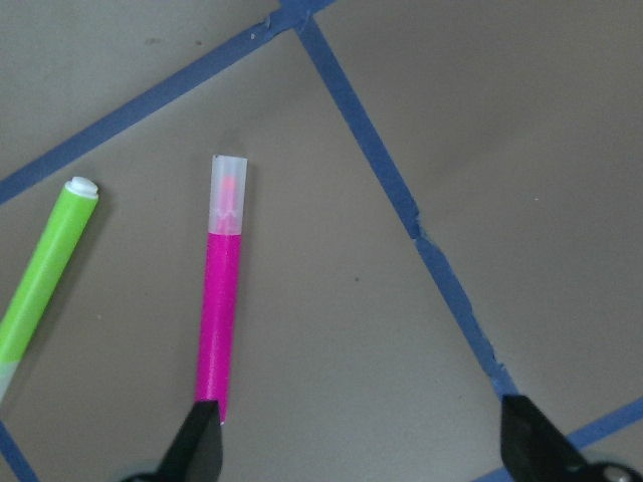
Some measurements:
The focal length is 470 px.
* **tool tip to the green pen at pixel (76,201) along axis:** 5.9cm.
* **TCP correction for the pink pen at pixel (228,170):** 5.4cm left; 8.3cm up.
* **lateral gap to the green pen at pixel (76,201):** 12.4cm left.
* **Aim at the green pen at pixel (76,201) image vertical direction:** Up.
